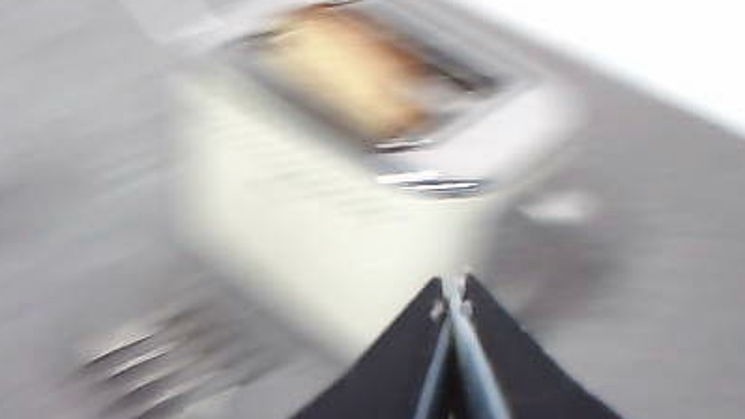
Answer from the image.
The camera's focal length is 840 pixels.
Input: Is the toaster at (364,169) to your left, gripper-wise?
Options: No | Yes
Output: Yes
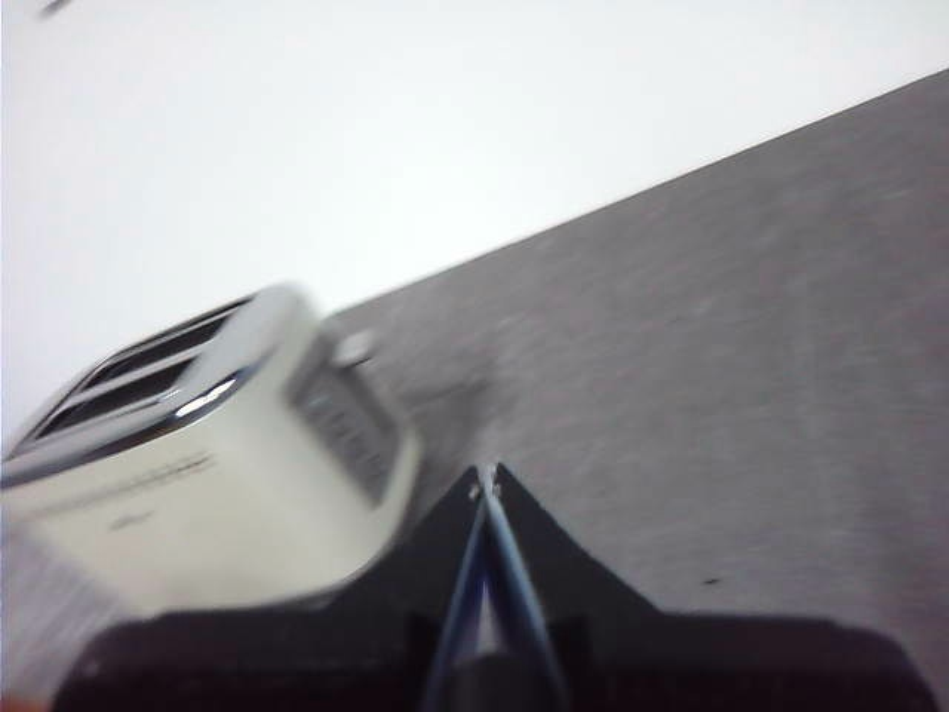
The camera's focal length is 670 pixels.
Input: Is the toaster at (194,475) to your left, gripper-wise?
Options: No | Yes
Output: Yes
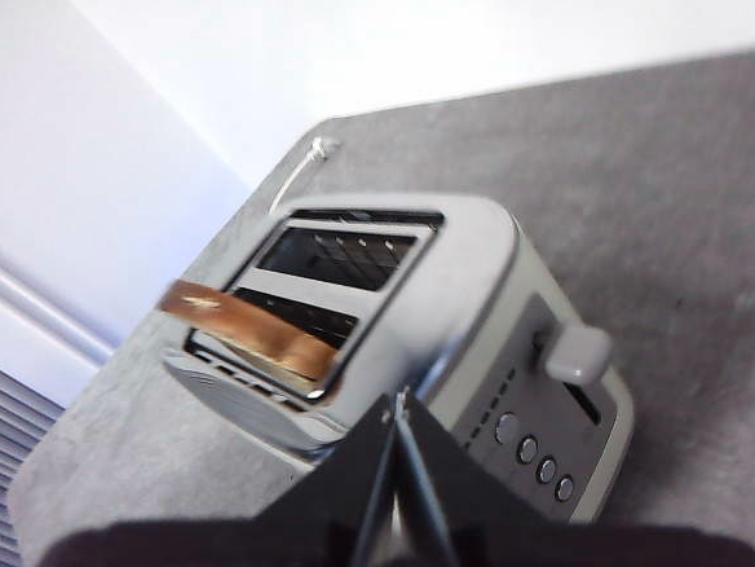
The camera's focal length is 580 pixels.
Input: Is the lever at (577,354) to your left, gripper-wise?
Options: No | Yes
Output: No
